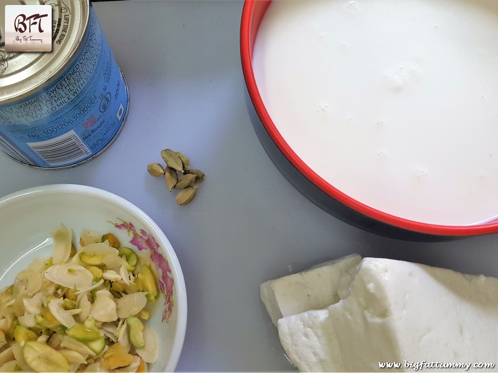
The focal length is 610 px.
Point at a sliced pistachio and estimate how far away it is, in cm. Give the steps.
Location: (147, 283)
Endpoints: (142, 267), (154, 300)
Size in pixels = sqrt((154 - 142)^2 + (300 - 267)^2) = 35 px
True size: about 1.8 cm
Depth = focal length * true size / size in pixels = 610 * 1.8 / 35 = 31.4 cm
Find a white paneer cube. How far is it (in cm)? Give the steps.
Location: (307, 288)
Endpoints: (265, 305), (360, 260)
Size in pixels = sqrt((360 - 265)^2 + (305 - 260)^2) = 105 px
True size: about 5.3 cm
Depth = focal length * true size / size in pixels = 610 * 5.3 / 105 = 30.8 cm
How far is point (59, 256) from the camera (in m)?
0.325
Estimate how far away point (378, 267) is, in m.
0.287
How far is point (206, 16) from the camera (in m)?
0.370
